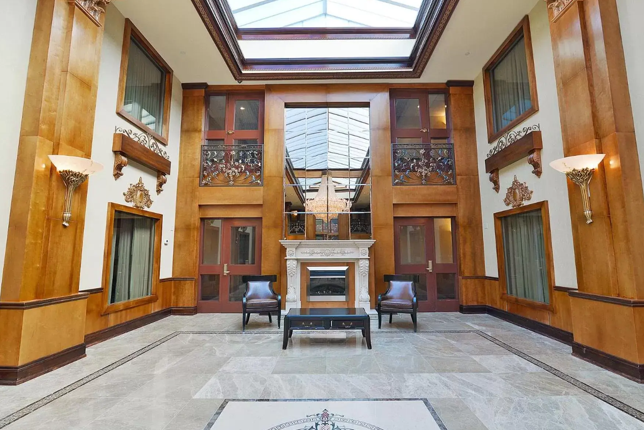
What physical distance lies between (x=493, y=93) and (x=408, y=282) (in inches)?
170

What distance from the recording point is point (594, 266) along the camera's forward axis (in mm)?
3726

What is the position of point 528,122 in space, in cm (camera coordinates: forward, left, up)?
(557, -350, 157)

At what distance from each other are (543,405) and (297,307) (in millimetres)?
4522

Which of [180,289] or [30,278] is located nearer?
[30,278]

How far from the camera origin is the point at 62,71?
12.9 feet

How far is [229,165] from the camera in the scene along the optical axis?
24.5 ft

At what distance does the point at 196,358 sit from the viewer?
4.17 meters

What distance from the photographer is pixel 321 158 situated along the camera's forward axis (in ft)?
24.8

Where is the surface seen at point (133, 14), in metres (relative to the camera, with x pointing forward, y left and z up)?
(5.51, 3.10, 3.30)

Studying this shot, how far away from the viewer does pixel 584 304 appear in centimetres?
383

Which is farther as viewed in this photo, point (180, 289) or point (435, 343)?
point (180, 289)

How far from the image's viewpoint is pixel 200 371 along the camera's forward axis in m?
3.70

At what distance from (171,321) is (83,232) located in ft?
8.74

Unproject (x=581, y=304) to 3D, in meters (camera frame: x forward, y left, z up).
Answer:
(3.88, -3.05, -1.06)

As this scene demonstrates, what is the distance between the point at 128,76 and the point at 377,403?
6.20 metres

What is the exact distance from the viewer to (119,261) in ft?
18.0

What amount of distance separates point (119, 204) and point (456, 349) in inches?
215

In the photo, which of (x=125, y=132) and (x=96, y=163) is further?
(x=125, y=132)

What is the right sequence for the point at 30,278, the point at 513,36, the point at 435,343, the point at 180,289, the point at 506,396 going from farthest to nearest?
the point at 180,289 → the point at 513,36 → the point at 435,343 → the point at 30,278 → the point at 506,396

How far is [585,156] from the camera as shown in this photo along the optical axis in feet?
11.8

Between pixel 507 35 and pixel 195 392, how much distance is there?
7.31 metres

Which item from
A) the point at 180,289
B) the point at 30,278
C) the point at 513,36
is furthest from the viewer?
the point at 180,289
